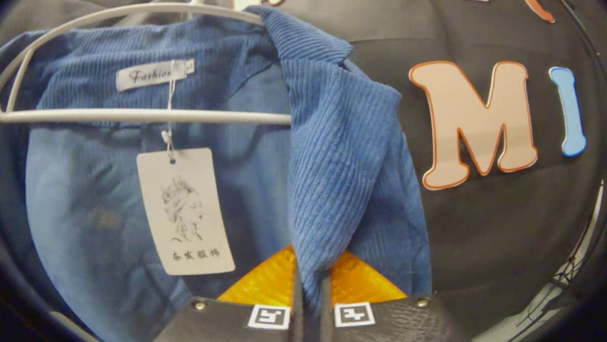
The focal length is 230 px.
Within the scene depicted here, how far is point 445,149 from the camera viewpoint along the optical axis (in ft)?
1.371

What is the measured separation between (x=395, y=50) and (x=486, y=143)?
321mm

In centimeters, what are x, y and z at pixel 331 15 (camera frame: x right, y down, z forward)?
(7.3, -46.5, 46.9)

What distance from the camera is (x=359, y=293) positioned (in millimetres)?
85

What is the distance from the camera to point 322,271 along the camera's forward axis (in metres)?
0.104

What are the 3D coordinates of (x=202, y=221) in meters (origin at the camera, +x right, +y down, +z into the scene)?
(-0.062, 0.037, 0.127)

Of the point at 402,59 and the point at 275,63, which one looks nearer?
the point at 275,63

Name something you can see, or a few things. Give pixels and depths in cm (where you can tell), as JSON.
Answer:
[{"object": "sewn neck label", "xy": [154, 75], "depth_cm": 11.4}, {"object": "garment", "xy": [337, 157], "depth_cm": 11.5}, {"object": "hanger", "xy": [138, 116]}, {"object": "tag", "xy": [184, 211], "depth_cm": 12.3}]

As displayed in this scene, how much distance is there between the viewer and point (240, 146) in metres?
0.144

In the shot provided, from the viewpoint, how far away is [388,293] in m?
0.081

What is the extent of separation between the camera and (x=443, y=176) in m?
0.431

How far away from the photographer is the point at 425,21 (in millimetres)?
398

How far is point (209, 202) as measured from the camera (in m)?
0.130

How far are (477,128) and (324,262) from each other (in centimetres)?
48.8

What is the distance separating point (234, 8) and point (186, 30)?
65.4 cm

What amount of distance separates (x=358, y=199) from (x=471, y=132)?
0.447 metres

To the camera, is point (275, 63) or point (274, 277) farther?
point (275, 63)

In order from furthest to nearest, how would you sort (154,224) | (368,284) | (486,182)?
(486,182), (154,224), (368,284)
